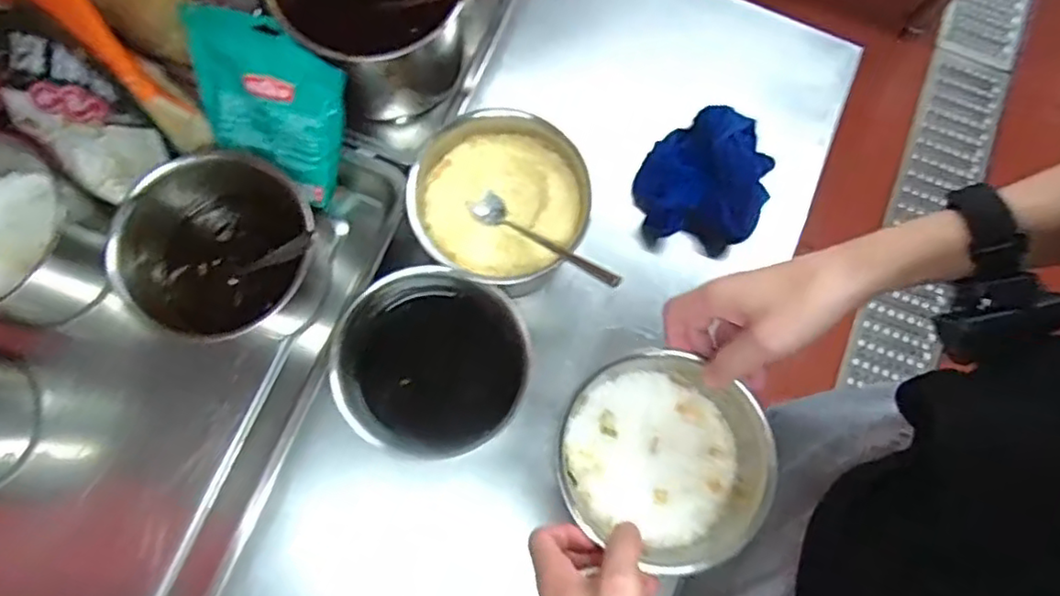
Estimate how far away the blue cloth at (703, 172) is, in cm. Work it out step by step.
Edge pixels: (711, 105), (711, 258)
Actual size parallel to the image plane ≈ 15.2 cm
Size in the image = 258 - 105 = 153 px
Focal length ≈ 650 px
Depth = focal length · actual size / size in the image = 650 · 15.2 / 153 = 64.6 cm
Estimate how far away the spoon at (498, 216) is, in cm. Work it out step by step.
Edge pixels: (479, 199), (613, 287)
Actual size parallel to the image plane ≈ 13.8 cm
Size in the image = √((613 - 479)² + (287 - 199)²) = 160 px
Depth = focal length · actual size / size in the image = 650 · 13.8 / 160 = 56.1 cm
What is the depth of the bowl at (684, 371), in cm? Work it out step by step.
Edge pixels: (665, 349), (665, 575)
Actual size parallel to the image plane ≈ 17.3 cm
Size in the image = 575 - 349 = 226 px
Depth = focal length · actual size / size in the image = 650 · 17.3 / 226 = 49.8 cm
